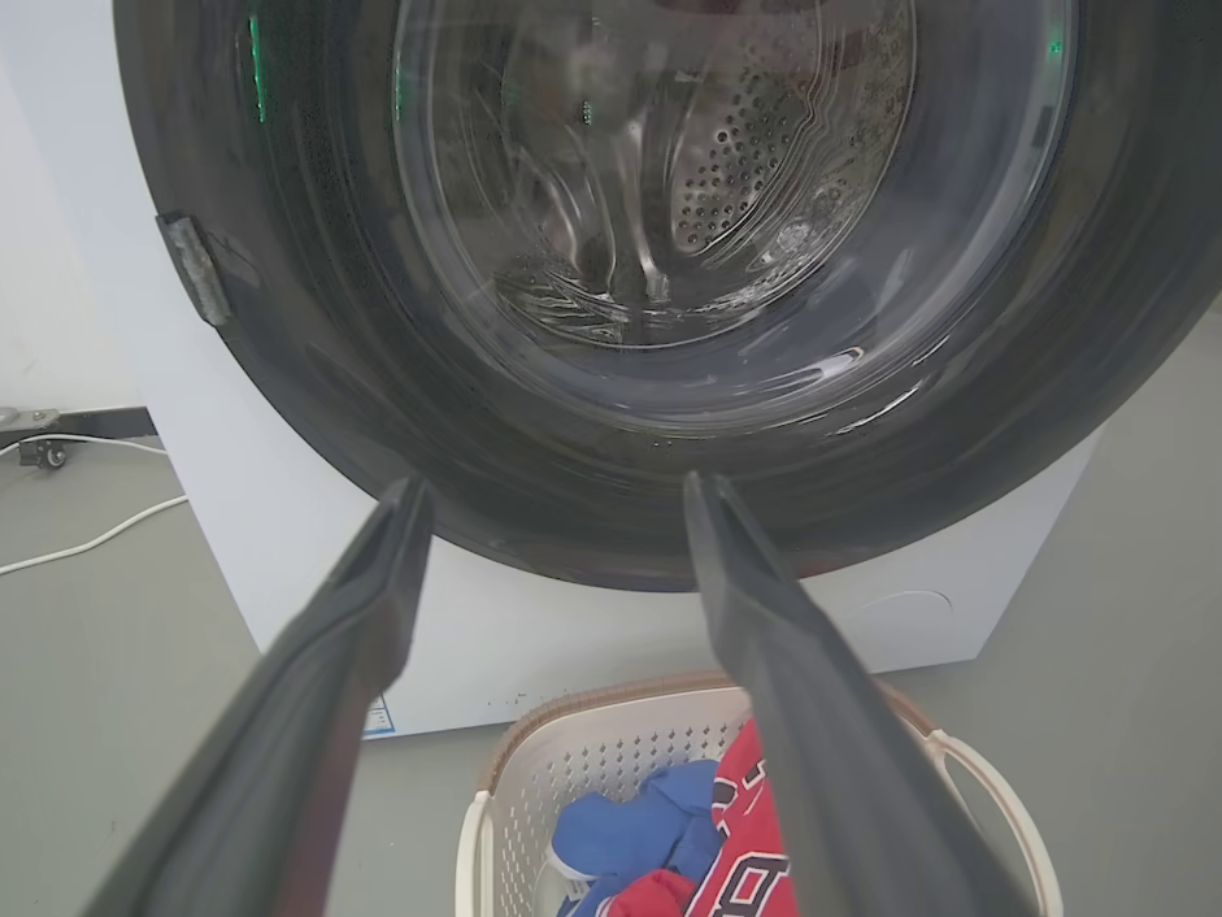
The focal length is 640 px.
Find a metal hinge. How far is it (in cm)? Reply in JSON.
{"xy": [196, 268], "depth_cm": 26.2}
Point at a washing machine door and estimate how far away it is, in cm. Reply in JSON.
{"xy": [334, 324], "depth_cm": 30.0}
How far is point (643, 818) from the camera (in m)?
0.428
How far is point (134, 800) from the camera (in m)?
0.528
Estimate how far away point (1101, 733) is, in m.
0.557
